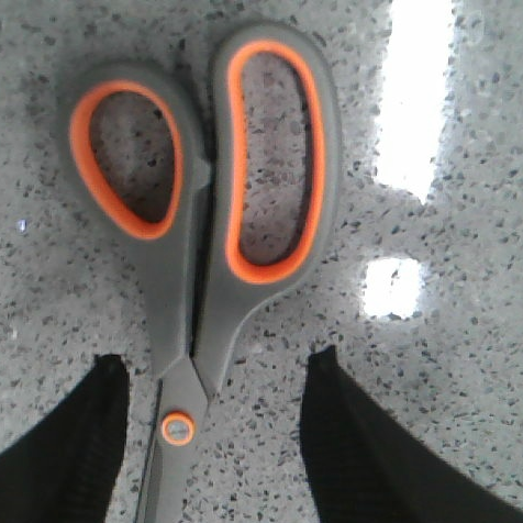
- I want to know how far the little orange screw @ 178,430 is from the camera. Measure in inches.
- Roughly 6.7in
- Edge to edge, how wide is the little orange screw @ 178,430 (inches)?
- Roughly 0.4in
